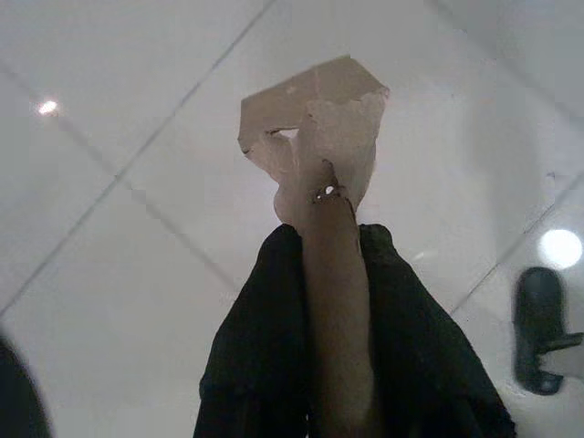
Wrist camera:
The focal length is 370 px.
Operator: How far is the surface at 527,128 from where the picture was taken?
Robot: 57.3 cm
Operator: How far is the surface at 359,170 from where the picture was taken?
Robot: 9.7 cm
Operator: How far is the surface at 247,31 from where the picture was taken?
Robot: 61.7 cm
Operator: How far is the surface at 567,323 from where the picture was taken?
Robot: 55.3 cm
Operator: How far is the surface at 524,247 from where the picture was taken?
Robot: 57.3 cm
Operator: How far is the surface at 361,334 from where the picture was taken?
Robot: 6.4 cm
